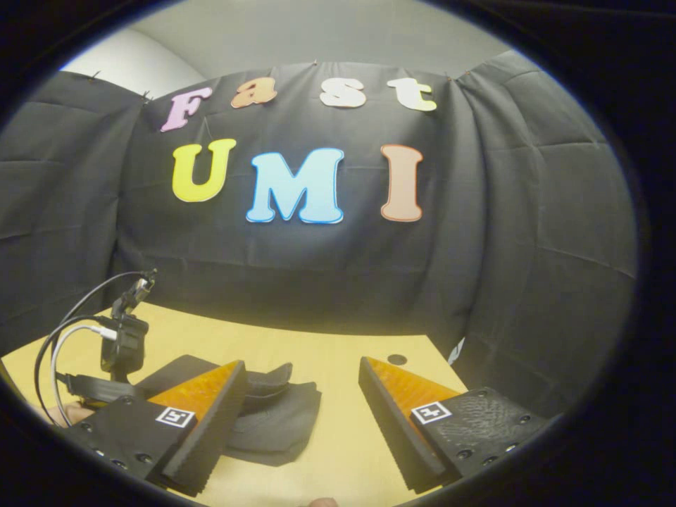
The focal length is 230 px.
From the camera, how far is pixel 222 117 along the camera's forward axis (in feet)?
2.616

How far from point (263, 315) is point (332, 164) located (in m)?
0.687

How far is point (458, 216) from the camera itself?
0.752 meters

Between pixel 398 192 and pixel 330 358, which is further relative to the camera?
pixel 398 192

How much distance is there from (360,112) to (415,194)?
0.421 metres

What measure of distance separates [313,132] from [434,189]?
501 millimetres

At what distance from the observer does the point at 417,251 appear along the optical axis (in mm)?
788

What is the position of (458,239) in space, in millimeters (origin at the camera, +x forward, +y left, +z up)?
(760, -440, 66)

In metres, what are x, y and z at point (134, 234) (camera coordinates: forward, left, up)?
(0.855, 1.030, 0.152)

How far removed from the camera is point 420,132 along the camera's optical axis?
2.430 feet

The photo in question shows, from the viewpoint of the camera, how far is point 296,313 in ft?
2.681

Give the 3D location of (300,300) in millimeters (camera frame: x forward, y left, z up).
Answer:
(813, 133, -190)

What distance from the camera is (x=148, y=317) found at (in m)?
0.600

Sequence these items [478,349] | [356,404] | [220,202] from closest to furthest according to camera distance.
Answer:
1. [356,404]
2. [478,349]
3. [220,202]

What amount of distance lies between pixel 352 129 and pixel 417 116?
279 mm

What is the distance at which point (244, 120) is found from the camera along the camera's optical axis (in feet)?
2.595

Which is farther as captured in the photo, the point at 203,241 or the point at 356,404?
the point at 203,241

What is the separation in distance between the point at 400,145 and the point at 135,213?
1285 mm

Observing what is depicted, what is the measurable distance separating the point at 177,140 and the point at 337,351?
4.114 feet

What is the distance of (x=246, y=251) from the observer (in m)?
0.816

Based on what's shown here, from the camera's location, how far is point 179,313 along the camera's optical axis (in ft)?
2.300

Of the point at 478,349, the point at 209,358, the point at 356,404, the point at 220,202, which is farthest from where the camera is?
the point at 220,202

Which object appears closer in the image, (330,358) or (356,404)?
(356,404)
